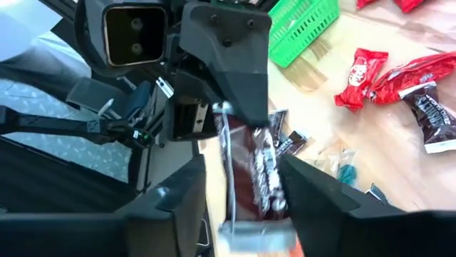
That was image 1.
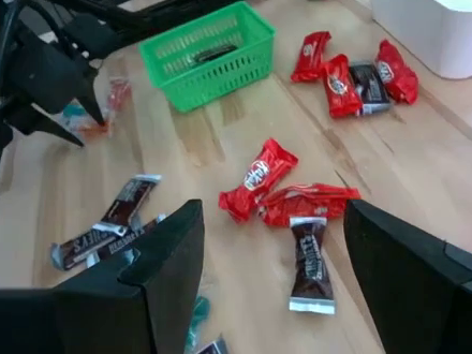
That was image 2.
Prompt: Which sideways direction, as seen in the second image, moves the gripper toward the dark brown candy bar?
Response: right

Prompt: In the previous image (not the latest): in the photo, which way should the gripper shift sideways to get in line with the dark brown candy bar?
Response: right

